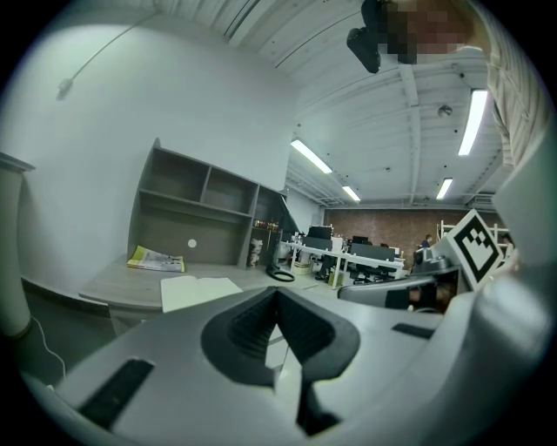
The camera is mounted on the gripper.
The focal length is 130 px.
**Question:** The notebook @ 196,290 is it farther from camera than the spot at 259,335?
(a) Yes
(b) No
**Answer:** a

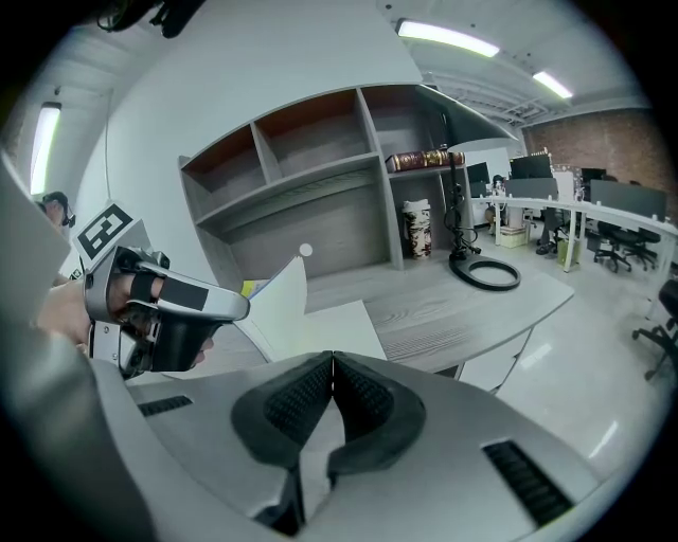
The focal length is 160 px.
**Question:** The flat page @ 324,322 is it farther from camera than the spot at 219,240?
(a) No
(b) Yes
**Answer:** a

